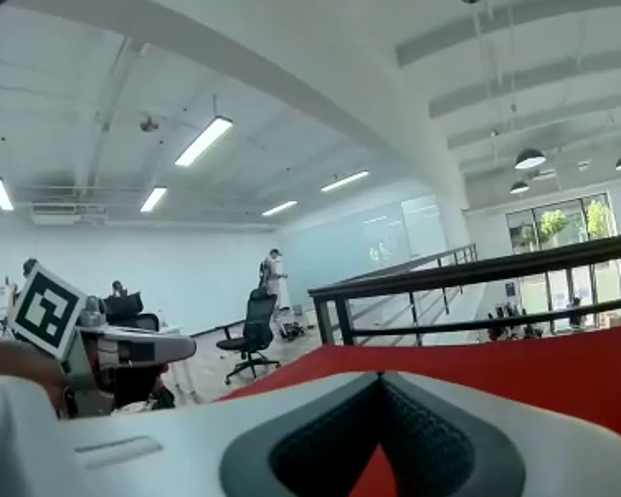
In the comparison between the point at (334, 58) and the point at (225, 103), the closer to the camera is the point at (334, 58).
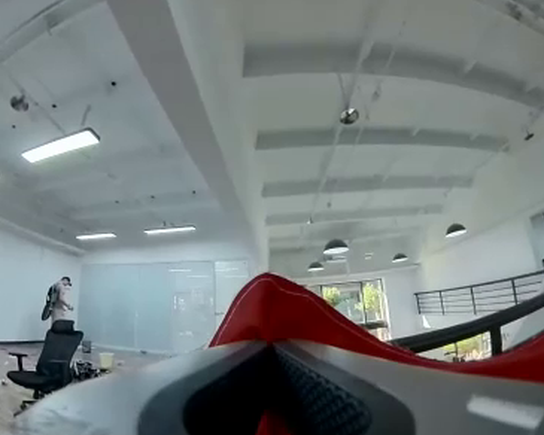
In the comparison between the point at (286, 207) and the point at (321, 97), the closer to the camera is the point at (321, 97).
